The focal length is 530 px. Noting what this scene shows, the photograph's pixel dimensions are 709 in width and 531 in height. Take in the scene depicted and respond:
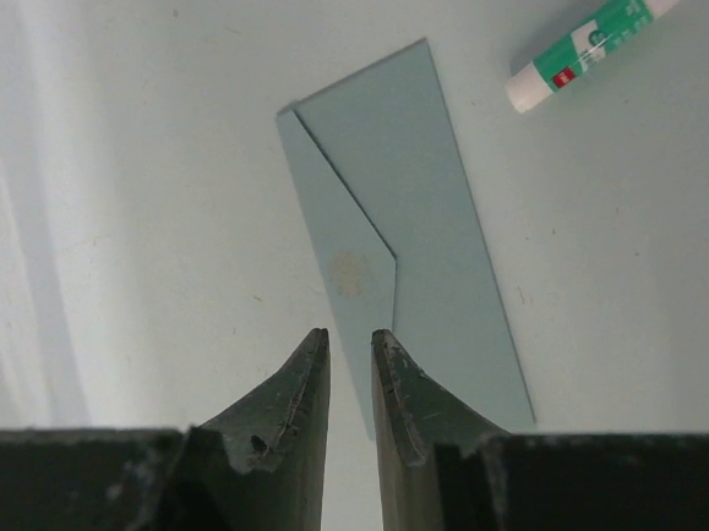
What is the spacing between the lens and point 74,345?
524 millimetres

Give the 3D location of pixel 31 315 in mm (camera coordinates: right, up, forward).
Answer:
(-349, -54, 561)

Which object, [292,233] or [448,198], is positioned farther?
[292,233]

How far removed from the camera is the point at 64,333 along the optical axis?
1.739 feet

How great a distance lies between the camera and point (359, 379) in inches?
13.49

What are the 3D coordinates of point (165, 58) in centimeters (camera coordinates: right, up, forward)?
(-13.9, 15.2, 38.7)

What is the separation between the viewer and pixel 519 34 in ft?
0.84

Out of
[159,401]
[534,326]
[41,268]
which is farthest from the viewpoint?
[41,268]

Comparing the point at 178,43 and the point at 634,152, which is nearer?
the point at 634,152

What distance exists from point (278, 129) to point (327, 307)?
0.12 m

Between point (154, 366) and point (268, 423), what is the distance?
0.42 metres

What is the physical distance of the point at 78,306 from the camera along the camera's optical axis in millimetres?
506

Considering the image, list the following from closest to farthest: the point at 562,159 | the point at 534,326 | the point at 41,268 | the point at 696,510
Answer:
the point at 696,510 < the point at 562,159 < the point at 534,326 < the point at 41,268

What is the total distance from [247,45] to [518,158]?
193 mm

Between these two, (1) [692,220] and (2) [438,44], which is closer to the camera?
(1) [692,220]

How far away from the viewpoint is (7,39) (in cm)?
49.6

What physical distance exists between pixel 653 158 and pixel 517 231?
0.07 metres

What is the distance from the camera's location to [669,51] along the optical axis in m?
0.23

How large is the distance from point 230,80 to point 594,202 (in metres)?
0.24

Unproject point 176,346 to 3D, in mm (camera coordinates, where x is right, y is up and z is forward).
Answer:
(-149, -68, 437)

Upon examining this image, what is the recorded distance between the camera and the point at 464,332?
11.72 inches

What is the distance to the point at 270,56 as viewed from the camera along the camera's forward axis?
0.34 meters

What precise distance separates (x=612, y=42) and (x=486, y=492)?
24.2 centimetres
